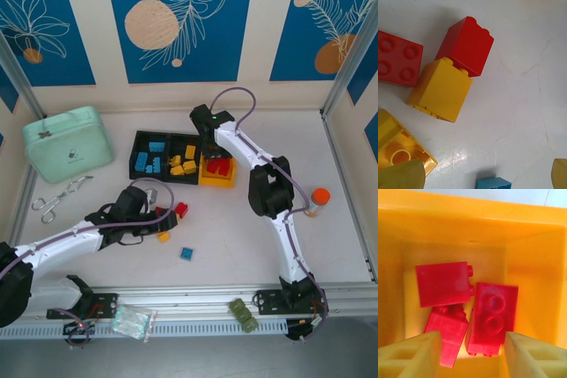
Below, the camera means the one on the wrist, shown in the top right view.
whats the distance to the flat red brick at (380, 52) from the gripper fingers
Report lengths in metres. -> Around 0.099m.
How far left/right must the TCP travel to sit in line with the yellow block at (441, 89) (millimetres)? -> Left 33mm.
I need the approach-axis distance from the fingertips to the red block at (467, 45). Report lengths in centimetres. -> Around 7.9cm.
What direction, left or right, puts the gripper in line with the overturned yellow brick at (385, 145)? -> Left.
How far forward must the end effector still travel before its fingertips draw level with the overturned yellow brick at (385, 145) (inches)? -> Around 0.9in.
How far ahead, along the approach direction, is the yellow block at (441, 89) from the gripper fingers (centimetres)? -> Around 5.1cm.
